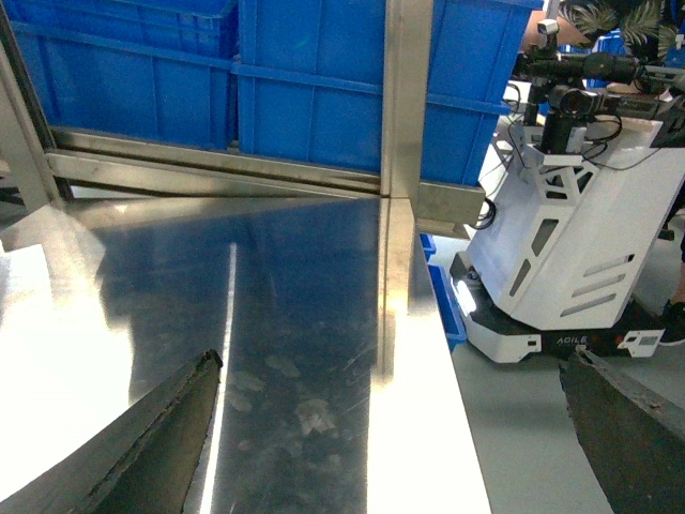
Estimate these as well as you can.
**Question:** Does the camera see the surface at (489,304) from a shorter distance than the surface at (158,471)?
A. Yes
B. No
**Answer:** B

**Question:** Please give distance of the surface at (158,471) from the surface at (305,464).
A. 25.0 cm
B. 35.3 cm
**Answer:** A

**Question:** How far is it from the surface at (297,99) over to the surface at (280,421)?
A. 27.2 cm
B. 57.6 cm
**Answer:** B

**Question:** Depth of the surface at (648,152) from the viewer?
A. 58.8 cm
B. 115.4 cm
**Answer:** B

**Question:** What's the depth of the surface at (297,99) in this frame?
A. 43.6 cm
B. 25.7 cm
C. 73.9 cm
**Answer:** C

